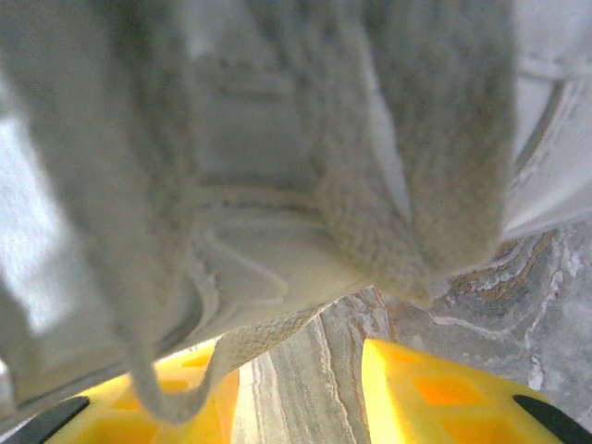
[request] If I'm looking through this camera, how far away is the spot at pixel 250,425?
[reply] Roughly 10 centimeters
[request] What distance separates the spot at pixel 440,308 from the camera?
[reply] Roughly 10 centimeters
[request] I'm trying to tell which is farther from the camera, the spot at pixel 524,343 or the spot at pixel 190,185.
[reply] The spot at pixel 524,343
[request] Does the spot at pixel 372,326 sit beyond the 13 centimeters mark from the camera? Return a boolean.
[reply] False
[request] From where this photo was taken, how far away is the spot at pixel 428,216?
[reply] Roughly 6 centimeters
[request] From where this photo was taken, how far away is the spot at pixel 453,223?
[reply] Roughly 6 centimeters
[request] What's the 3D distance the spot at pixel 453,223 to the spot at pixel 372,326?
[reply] Roughly 5 centimeters
